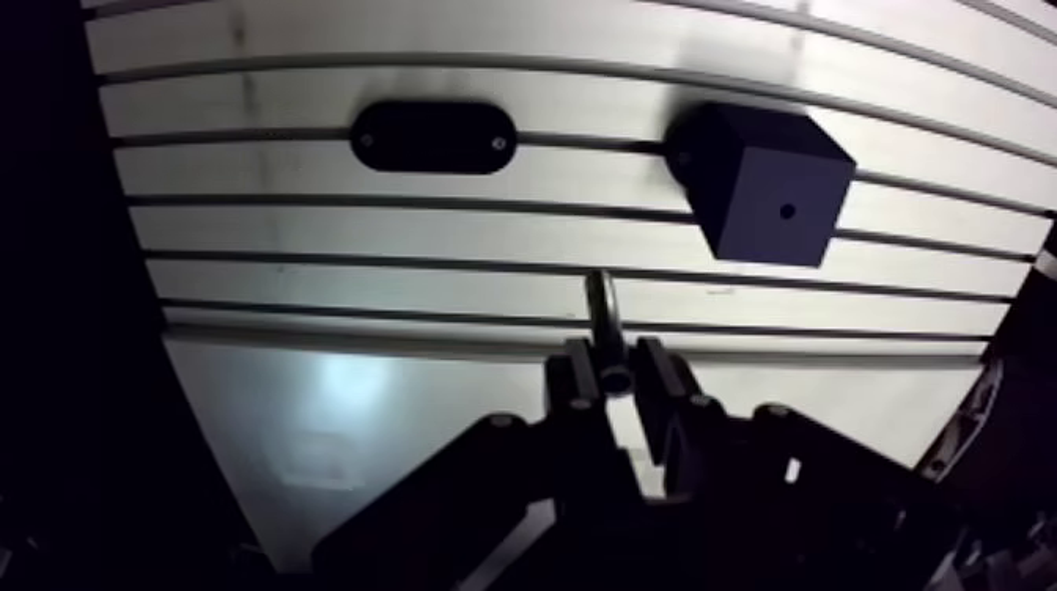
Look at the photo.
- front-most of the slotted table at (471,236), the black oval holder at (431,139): the black oval holder
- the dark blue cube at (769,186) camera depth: 308 millimeters
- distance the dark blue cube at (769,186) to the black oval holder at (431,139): 198 millimeters
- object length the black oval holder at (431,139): 105 millimeters
